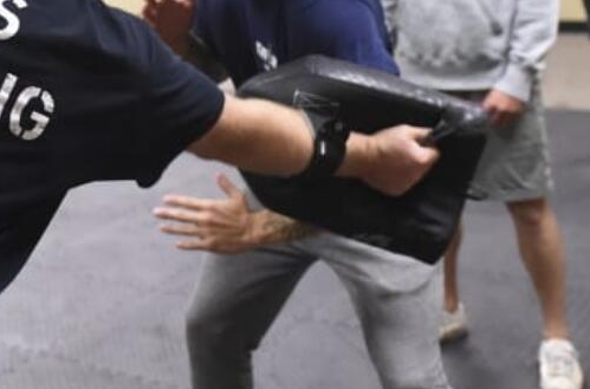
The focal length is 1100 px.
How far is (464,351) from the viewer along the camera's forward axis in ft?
10.0

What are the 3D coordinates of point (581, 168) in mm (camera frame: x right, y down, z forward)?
(1178, -108, 4650)

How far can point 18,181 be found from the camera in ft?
4.03

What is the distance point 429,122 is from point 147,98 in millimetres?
515

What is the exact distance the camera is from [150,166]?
4.24ft

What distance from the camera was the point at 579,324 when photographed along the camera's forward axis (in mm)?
3201

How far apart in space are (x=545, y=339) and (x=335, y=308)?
727 millimetres

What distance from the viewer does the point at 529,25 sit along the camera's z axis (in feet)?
8.50

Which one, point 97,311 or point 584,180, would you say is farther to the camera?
point 584,180

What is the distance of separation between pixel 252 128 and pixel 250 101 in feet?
0.22

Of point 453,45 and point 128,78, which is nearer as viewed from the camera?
point 128,78

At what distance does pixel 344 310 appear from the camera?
11.1ft

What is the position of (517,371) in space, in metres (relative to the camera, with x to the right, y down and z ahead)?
(0.58, 0.47, 2.93)

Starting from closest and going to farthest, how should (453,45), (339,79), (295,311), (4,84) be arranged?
(4,84) < (339,79) < (453,45) < (295,311)

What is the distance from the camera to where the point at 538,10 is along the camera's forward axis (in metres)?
2.58

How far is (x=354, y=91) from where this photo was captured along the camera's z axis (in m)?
1.54

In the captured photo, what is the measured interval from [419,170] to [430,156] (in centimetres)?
3

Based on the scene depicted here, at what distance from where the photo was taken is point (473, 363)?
9.80ft

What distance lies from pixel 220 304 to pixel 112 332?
1308 mm

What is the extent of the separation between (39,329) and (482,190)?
1468 mm

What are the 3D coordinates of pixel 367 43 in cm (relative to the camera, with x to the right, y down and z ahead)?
(12, -25, 180)

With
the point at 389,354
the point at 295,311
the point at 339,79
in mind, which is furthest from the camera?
the point at 295,311

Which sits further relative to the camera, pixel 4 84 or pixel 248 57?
pixel 248 57
